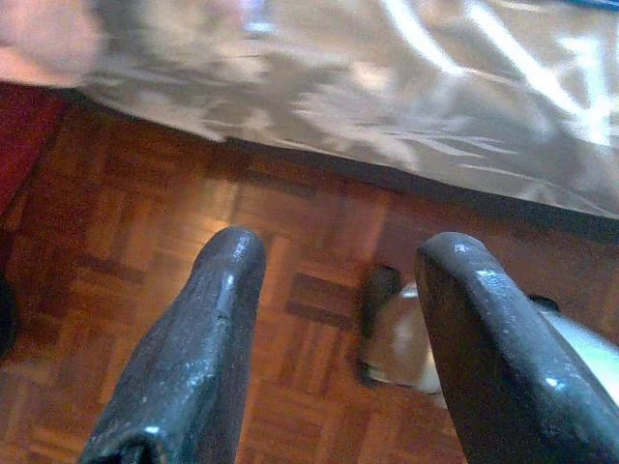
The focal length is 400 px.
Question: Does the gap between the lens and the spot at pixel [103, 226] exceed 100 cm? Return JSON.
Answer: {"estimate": false}

